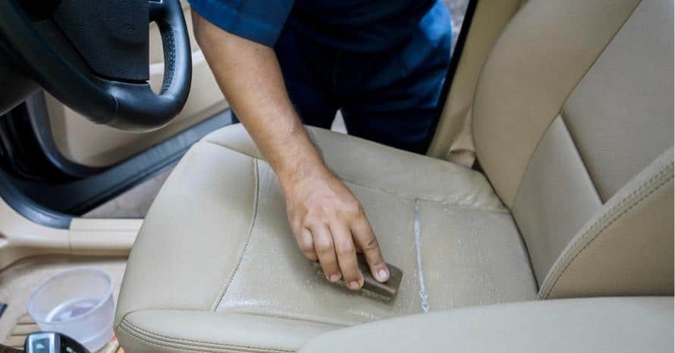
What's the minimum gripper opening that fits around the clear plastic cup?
The clear plastic cup has a width of 0.4 ft.
